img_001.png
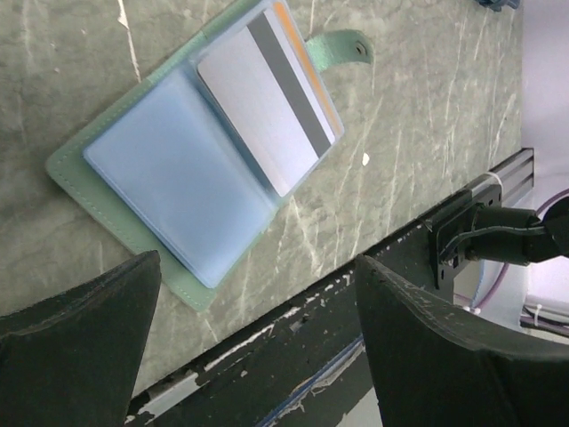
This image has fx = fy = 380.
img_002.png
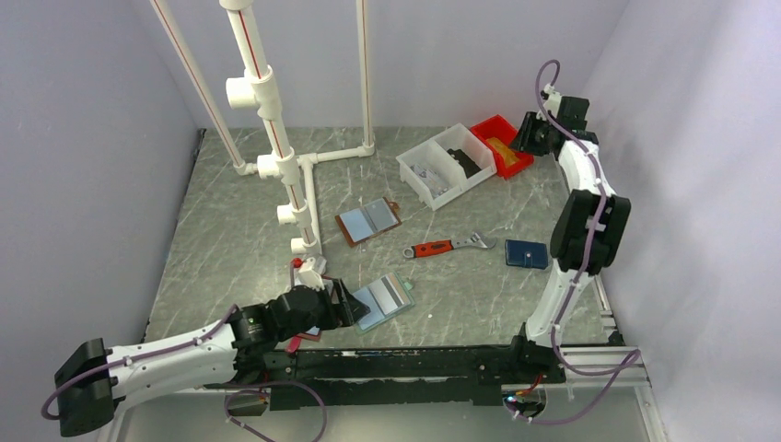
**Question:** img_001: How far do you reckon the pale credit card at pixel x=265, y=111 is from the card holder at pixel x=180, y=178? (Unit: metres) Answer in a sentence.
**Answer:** Measured in 3D, the distance from the pale credit card at pixel x=265, y=111 to the card holder at pixel x=180, y=178 is 0.059 meters.

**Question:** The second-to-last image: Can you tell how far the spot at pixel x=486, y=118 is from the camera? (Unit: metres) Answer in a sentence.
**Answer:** Measured from the camera, the spot at pixel x=486, y=118 is 0.486 meters away.

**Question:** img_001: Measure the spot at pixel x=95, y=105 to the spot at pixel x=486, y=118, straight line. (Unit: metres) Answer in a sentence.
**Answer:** The vector from the spot at pixel x=95, y=105 to the spot at pixel x=486, y=118 has a length of 0.472 meters.

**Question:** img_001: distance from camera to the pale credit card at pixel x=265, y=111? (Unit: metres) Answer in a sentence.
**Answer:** The pale credit card at pixel x=265, y=111 sits 0.204 meters from the camera.

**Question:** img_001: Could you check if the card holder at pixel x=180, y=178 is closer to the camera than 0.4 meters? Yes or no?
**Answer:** Yes.

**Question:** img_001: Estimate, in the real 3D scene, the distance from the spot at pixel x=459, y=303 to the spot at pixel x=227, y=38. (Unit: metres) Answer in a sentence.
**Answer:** In the real scene, the spot at pixel x=459, y=303 and the spot at pixel x=227, y=38 are separated by 0.419 meters, point to point.

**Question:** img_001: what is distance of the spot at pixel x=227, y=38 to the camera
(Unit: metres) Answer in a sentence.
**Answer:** The spot at pixel x=227, y=38 has a depth from the camera of 0.184 meters.

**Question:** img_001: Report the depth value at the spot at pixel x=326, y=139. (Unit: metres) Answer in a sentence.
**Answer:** Measured from the camera, the spot at pixel x=326, y=139 is 0.237 meters away.

